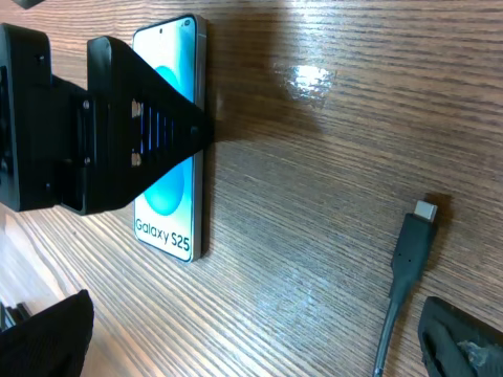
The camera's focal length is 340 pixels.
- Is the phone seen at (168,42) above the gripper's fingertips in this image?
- yes
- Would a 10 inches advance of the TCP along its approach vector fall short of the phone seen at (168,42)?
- no
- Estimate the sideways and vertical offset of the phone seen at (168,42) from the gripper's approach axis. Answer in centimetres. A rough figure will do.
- 5 centimetres to the left, 7 centimetres up
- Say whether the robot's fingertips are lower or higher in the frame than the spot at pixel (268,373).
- higher
